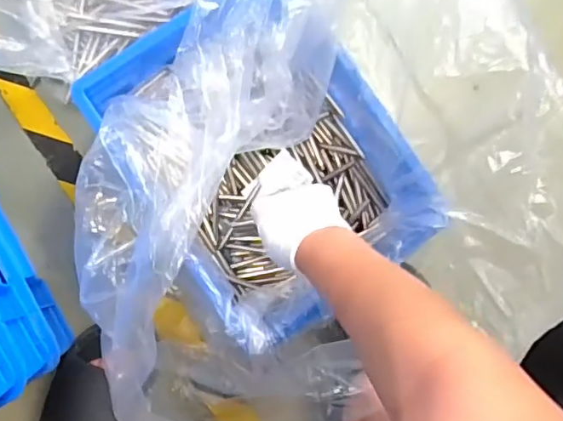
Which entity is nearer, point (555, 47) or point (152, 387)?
point (152, 387)

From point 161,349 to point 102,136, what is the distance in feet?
0.867

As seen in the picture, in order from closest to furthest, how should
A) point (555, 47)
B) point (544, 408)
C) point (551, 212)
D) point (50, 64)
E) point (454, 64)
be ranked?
point (544, 408) → point (454, 64) → point (551, 212) → point (50, 64) → point (555, 47)

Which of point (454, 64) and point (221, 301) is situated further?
point (221, 301)

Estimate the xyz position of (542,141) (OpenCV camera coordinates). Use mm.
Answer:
(233, -60, 530)

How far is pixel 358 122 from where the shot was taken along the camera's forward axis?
620 mm

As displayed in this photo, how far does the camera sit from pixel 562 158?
0.519 m

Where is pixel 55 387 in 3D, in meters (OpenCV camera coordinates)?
(-0.254, 0.199, 0.573)

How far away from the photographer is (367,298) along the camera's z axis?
15.85 inches

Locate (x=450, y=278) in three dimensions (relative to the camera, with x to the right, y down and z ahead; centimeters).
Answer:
(17.8, 7.5, 60.0)

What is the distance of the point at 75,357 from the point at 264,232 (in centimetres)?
25.7

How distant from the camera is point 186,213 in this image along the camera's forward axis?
14.47 inches

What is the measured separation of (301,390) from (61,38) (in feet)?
1.627

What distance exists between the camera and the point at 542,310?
0.533 m

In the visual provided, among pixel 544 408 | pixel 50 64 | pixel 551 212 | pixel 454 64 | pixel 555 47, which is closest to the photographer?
pixel 544 408

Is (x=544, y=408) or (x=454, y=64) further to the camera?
(x=454, y=64)

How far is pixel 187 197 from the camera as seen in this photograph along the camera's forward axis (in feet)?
1.213

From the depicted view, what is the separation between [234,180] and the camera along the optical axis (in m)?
0.654

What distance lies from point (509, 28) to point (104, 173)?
360 mm

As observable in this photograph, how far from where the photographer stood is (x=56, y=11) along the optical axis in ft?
2.058

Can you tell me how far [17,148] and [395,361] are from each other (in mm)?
515

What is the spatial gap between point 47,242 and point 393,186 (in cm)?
40.7

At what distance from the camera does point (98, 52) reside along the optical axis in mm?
656
